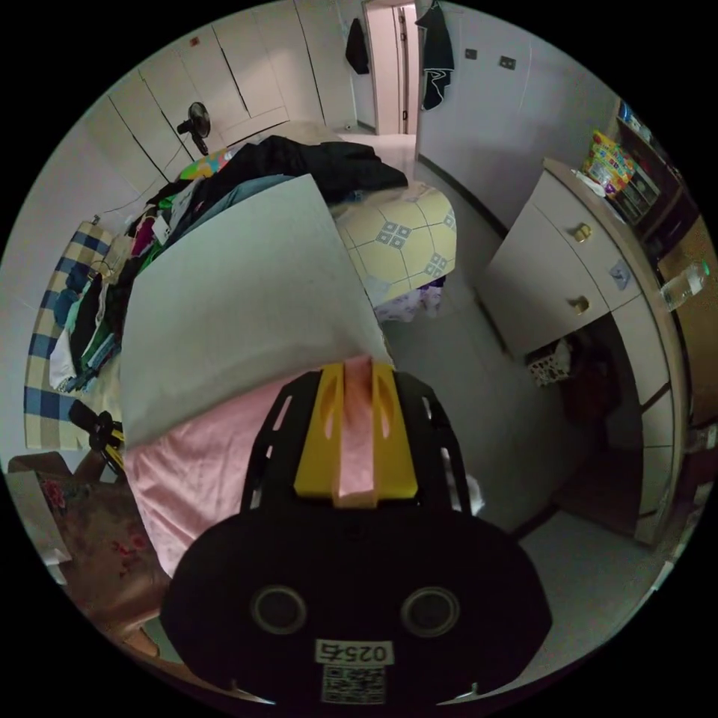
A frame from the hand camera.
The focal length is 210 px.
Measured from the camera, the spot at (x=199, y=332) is 19 centimetres away.
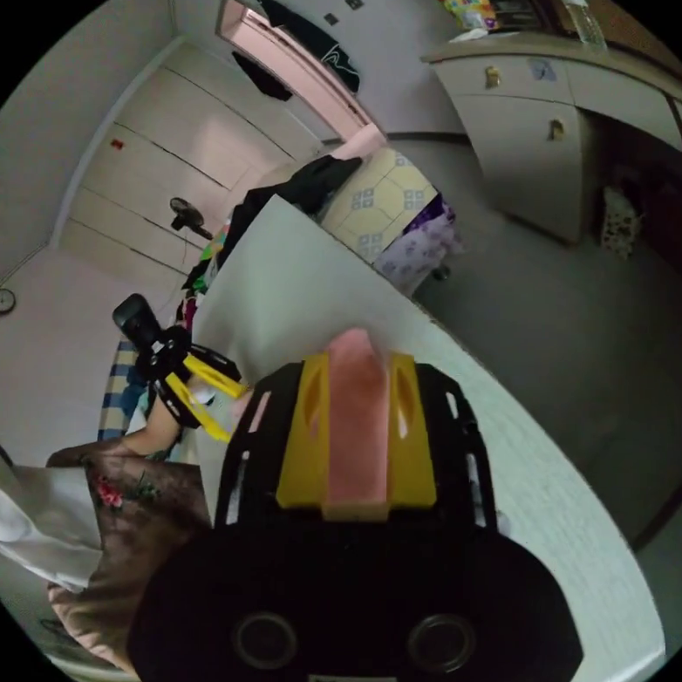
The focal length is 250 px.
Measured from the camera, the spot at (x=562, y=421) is 50 centimetres away.
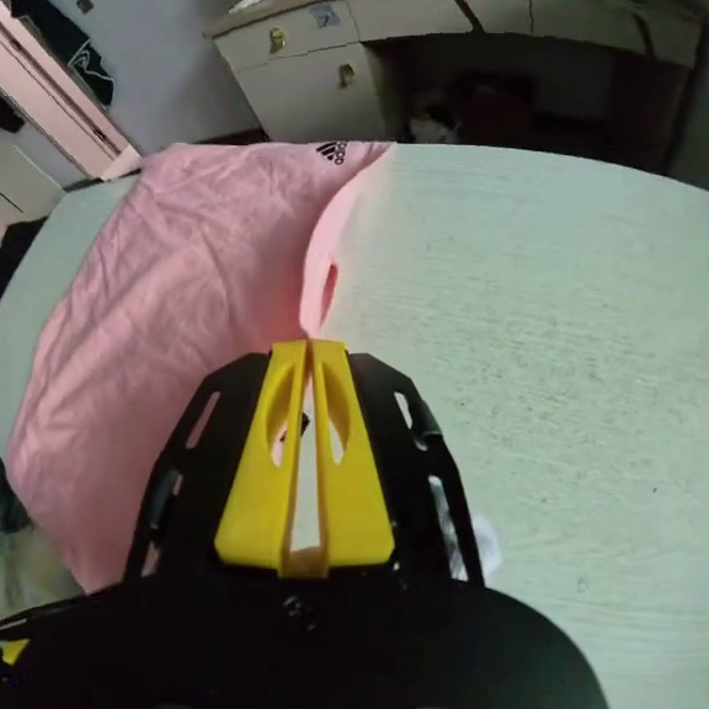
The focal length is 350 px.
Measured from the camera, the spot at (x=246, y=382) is 9 centimetres away.
